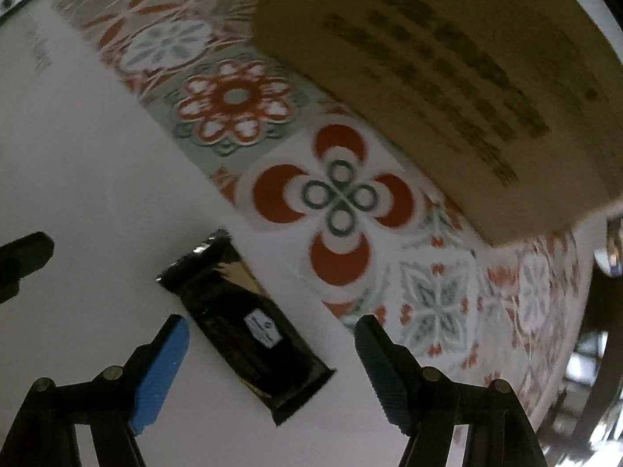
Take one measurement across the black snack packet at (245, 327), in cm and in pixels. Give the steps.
Actual span ≈ 3.3 cm
Endpoints: (218, 350), (275, 303)
Apparent span = √((275 − 218)² + (350 − 303)²) = 74 px
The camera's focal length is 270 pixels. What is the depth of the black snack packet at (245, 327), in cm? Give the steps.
Distance from the camera = focal length × actual span / apparent span = 270 × 3.3 / 74 = 12.0 cm
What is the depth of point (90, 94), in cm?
13.8
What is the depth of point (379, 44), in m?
0.097
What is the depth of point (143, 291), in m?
0.118
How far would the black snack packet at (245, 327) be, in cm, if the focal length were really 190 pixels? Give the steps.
Distance from the camera = focal length × actual span / apparent span = 190 × 3.3 / 74 = 8.5 cm
